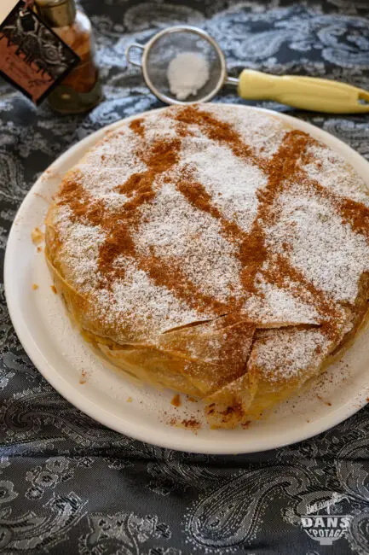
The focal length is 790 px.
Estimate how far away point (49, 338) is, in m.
0.54
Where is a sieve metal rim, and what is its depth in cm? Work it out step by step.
Pixel: (172, 32)
Opposite edges: (127, 49), (226, 73)
Apparent size = sqrt((226 - 127)^2 + (73 - 49)^2) = 102 px
Actual size ≈ 8.7 cm
Depth = focal length * actual size / apparent size = 790 * 8.7 / 102 = 67.4 cm
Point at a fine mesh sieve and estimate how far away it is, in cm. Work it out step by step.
Pixel: (170, 52)
Opposite edges: (126, 54), (225, 68)
Apparent size = sqrt((225 - 126)^2 + (68 - 54)^2) = 100 px
Actual size ≈ 8.6 cm
Depth = focal length * actual size / apparent size = 790 * 8.6 / 100 = 67.9 cm
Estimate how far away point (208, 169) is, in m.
0.56
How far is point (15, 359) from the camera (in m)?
0.56
